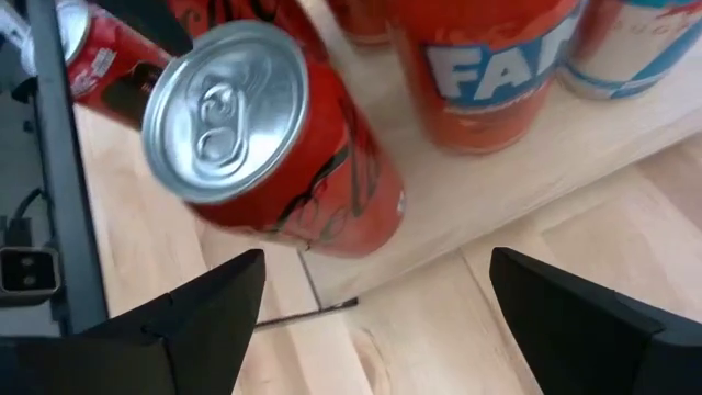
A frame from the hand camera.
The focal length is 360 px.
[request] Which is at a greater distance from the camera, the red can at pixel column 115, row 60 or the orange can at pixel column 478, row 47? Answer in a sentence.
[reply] For the red can at pixel column 115, row 60 versus the orange can at pixel column 478, row 47, the deeper object is the red can.
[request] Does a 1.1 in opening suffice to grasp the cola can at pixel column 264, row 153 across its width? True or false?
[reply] False
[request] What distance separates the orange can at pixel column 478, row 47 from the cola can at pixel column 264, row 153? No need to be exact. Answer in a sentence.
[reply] Going straight from the orange can at pixel column 478, row 47 to the cola can at pixel column 264, row 153 covers 7 cm.
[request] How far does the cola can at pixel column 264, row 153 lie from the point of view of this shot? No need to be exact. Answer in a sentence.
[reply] From the lens, the cola can at pixel column 264, row 153 is about 9 cm away.
